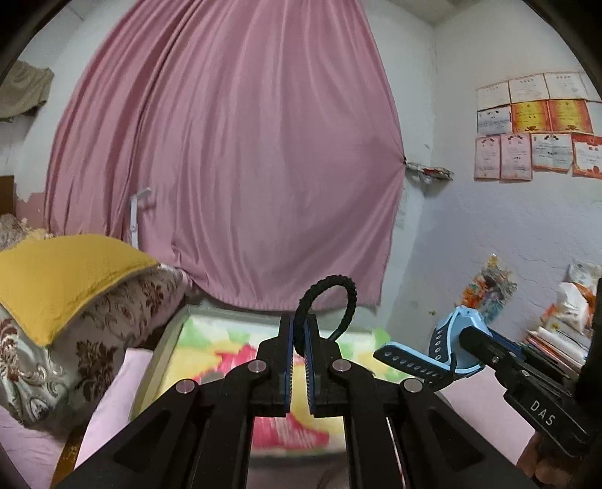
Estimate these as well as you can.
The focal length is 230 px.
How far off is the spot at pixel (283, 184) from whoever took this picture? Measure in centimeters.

Around 116.9 centimeters.

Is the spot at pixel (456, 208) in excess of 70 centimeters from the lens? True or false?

true

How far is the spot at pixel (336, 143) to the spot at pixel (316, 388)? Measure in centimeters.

About 130.2 centimeters apart.

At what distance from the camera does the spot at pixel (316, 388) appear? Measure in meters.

0.068 meters or so.

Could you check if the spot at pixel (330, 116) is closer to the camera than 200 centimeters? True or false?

true

